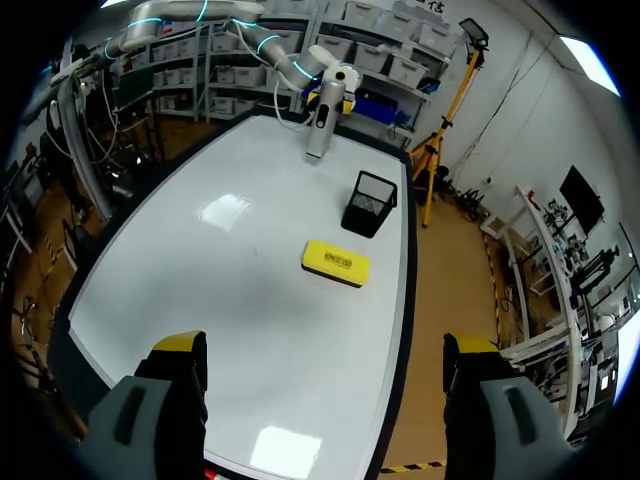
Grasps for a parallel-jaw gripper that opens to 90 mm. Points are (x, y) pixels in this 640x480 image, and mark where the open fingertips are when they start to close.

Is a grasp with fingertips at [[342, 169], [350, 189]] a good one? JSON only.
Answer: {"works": false, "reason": "finger_hits_object"}

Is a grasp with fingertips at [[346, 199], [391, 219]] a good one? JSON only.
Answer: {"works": true}

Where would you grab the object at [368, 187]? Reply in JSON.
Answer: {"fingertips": [[346, 201], [392, 217]]}

